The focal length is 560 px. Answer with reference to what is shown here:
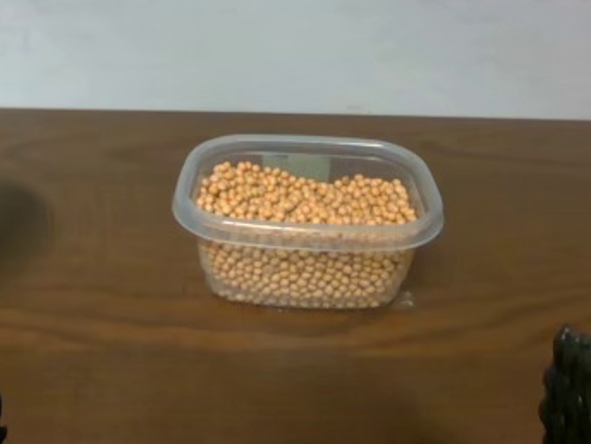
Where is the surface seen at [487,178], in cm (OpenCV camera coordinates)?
(17.2, -4.0, 51.4)

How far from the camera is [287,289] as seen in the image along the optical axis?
1.107 ft

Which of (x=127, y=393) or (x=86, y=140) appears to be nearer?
(x=127, y=393)

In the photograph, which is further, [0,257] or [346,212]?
[0,257]

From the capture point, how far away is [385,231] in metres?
0.309

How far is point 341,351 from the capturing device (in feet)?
1.080

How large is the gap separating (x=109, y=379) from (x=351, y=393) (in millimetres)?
132

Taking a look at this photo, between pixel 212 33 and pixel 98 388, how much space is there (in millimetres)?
389

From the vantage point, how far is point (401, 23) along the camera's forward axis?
1.876ft

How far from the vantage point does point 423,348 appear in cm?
33.6

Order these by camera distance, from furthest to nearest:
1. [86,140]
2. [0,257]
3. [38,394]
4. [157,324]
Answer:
[86,140], [0,257], [157,324], [38,394]

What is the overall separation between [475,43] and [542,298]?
317 mm

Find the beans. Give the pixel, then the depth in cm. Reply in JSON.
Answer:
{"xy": [308, 200], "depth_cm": 36.7}

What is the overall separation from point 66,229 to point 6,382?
147 millimetres

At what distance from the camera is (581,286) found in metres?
0.393

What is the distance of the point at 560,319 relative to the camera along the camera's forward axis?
0.363 metres

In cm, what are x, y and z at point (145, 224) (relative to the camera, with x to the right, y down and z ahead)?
(-11.7, 0.2, 42.6)

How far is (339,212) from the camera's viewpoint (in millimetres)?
354
